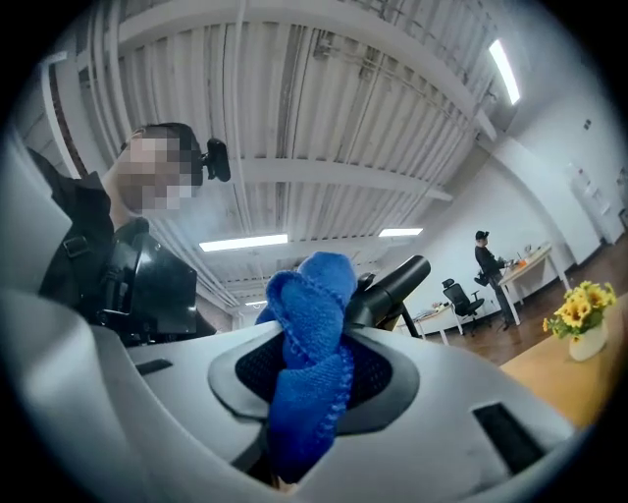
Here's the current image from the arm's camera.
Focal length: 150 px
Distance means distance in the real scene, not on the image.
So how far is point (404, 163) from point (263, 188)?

Around 2.27 m, point to point.

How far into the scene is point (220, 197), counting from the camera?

About 1.85 m from the camera.

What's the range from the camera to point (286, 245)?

Looks like 3.06 m.

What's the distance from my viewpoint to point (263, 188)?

1.93 m or so.

